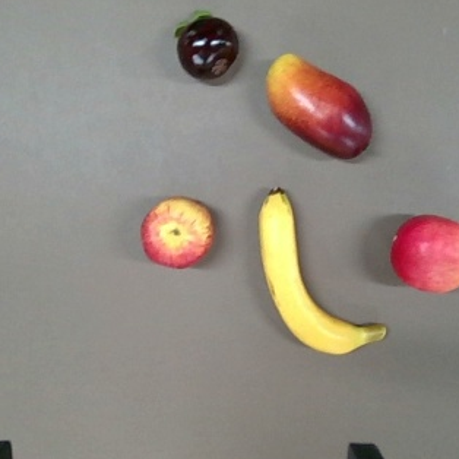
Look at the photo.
Prompt: Which sits closer to the frame's left border: the banana or the apple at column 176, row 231?
Response: the apple

Prompt: Should a rope on the banana be pulled rightwards to centre it in the frame?
Response: no

